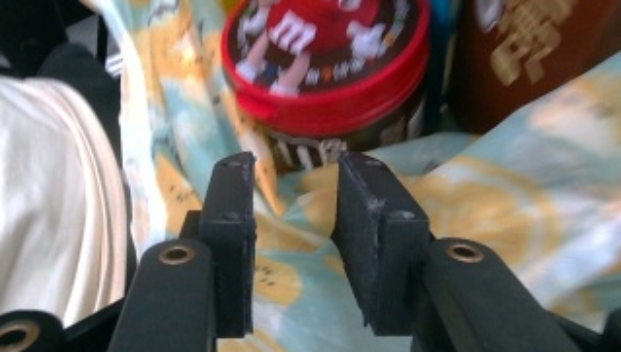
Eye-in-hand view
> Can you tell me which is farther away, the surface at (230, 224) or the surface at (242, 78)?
the surface at (242, 78)
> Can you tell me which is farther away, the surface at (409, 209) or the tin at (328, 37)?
the tin at (328, 37)
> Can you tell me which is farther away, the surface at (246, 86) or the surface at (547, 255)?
the surface at (246, 86)
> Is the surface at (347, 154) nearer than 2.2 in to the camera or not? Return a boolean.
false
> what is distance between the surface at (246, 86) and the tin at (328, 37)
1.1 in
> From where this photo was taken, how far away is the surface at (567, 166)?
4.1 in
